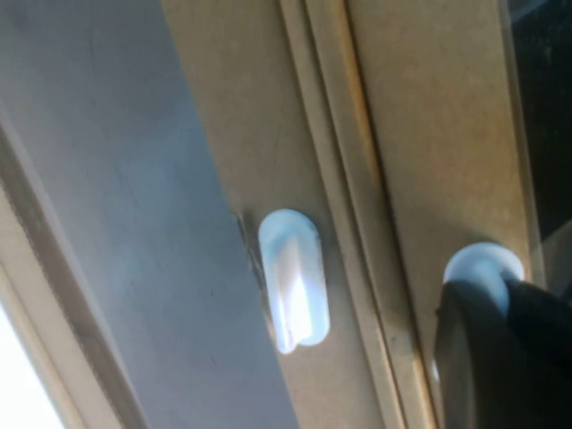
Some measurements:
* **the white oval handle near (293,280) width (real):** 1.4 cm.
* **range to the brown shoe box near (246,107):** 11.8 cm.
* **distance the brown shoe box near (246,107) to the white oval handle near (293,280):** 4.1 cm.
